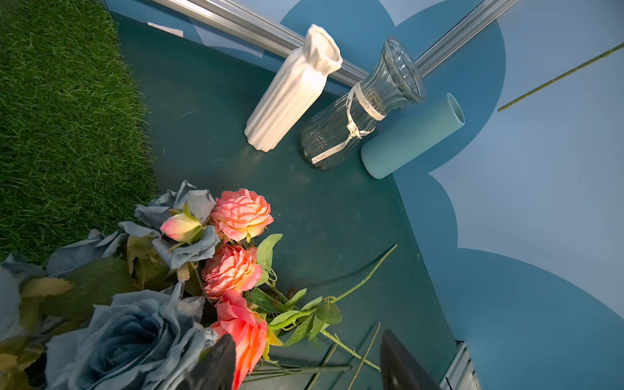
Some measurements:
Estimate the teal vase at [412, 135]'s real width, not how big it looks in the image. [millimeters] 85 millimeters.
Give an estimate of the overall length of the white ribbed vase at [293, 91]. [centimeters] 17.9 centimeters.
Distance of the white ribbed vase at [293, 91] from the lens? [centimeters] 27.1 centimeters.
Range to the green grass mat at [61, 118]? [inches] 8.6 inches.
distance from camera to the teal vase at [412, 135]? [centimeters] 46.8 centimeters.
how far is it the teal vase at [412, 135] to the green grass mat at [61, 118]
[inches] 21.1 inches.
